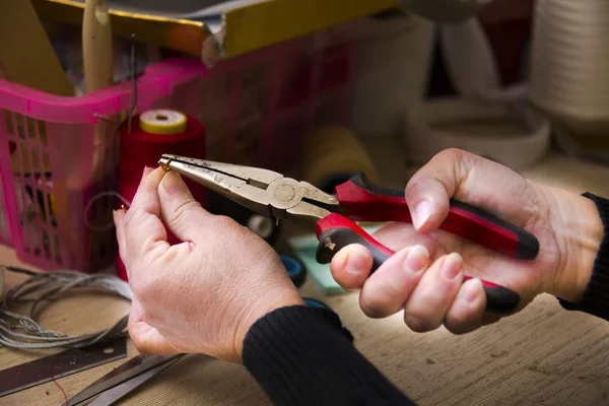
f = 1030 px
Which of the pliers at (x=353, y=209) and the spool of thread at (x=152, y=147) is the physically bigger object? Answer: pliers
Before I pick it up, is the pliers at (x=353, y=209) wider than 100 mm? Answer: no
the spool of thread at (x=152, y=147), width
Answer in mm. Leave out the unit. Answer: 59
how far between the pliers at (x=353, y=209) and the spool of thread at (x=152, y=147)
Answer in mm. Leave out the unit. Answer: 142
